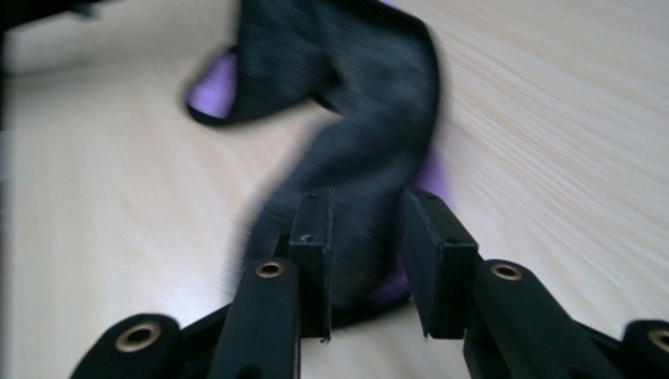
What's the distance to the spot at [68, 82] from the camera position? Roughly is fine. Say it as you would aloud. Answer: three hundred thirty millimetres
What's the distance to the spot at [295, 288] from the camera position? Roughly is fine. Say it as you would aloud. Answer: sixty-six millimetres
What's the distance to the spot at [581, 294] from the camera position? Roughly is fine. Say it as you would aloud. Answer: one hundred sixty-four millimetres
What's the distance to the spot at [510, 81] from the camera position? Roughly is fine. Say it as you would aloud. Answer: two hundred seventy-two millimetres
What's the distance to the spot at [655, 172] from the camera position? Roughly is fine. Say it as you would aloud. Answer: two hundred five millimetres
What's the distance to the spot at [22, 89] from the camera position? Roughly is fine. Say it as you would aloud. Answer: three hundred twenty-nine millimetres
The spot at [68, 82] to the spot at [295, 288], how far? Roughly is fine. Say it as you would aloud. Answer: three hundred eighty-three millimetres
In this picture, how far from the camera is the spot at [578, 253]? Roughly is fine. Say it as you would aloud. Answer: one hundred seventy-seven millimetres
